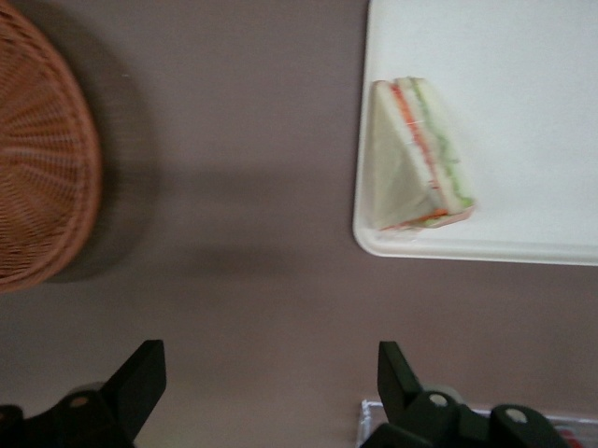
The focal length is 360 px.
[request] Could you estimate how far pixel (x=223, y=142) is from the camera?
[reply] 36.7 centimetres
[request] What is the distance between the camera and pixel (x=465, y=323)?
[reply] 40.8 centimetres
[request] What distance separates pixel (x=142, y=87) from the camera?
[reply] 35.5 centimetres
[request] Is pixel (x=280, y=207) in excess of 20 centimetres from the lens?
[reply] yes
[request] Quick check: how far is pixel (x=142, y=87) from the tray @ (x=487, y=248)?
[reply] 38.9 centimetres
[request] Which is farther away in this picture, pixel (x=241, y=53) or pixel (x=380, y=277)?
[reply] pixel (x=380, y=277)
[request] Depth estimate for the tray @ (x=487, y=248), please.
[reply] 38.1 centimetres
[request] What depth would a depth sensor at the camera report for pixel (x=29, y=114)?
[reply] 35.3 centimetres
